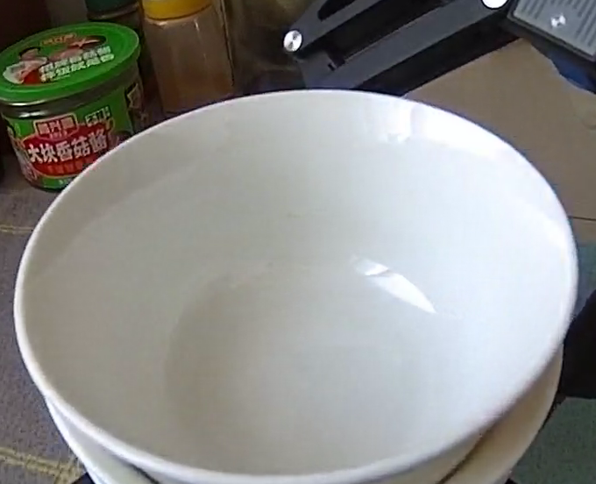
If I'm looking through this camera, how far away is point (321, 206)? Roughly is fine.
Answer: ~16 cm.
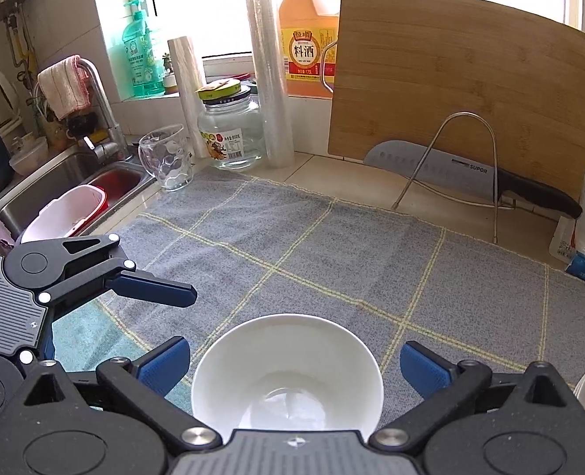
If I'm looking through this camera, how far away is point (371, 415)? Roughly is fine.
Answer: ~16 cm.
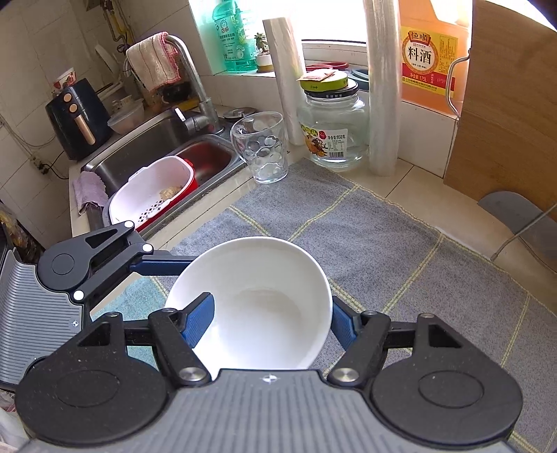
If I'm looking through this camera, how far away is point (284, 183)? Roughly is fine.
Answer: ~40 cm.
